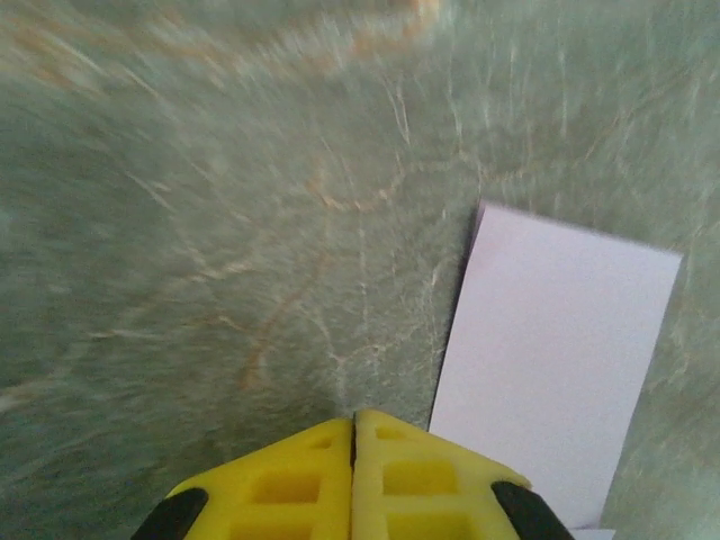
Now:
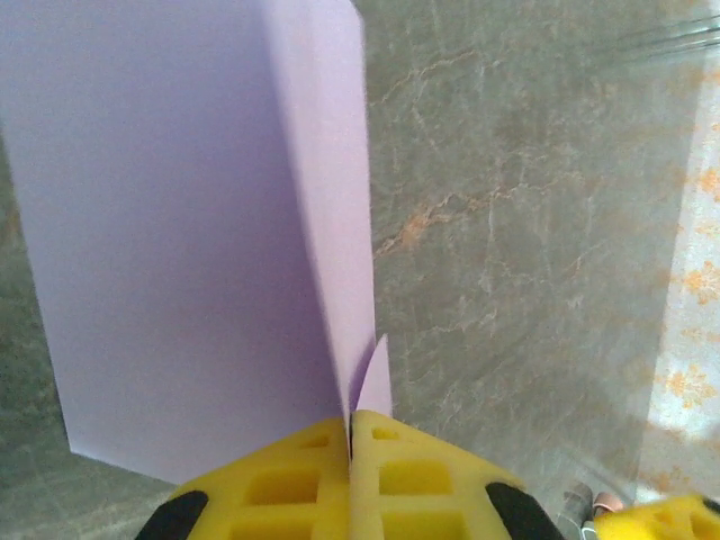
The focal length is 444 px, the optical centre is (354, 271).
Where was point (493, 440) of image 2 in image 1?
[674, 503]
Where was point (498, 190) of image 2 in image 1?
[701, 228]
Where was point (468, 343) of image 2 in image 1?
[655, 404]
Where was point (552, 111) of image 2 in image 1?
out of view
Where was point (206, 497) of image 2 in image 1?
on the gripper
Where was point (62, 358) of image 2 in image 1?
hidden
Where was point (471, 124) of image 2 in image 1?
[677, 159]
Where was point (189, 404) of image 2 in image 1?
hidden
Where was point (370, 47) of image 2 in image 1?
[577, 102]
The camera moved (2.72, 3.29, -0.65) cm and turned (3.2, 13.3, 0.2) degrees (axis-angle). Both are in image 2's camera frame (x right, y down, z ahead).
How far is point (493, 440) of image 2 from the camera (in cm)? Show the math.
Match in image 1: (674, 503)
Lens distortion: small
Corrected for the turn = (674, 503) rotated by (-3.2, -13.3, -0.2) degrees = (545, 503)
Parallax in y = 503 - 440 = 63 px
Pixels from centre = 503 - 271 = 232 px
Depth = (focal length * move down - pixels from centre * move ahead) / parallax = (444 * 3.29 - 232 * (-0.65)) / 63 = (1460.76 - (-150.8)) / 63 = 1611.56 / 63 = 25.6 cm
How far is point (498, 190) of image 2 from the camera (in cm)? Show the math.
Match in image 1: (701, 228)
Lens distortion: small
Corrected for the turn = (701, 228) rotated by (-3.2, -13.3, -0.2) degrees = (557, 256)
Parallax in y = 256 - 190 = 66 px
Pixels from centre = 256 - 271 = -15 px
Depth = (focal length * move down - pixels from centre * move ahead) / parallax = (444 * 3.29 - (-15) * (-0.65)) / 66 = (1460.76 - 9.75) / 66 = 1451.01 / 66 = 22.0 cm
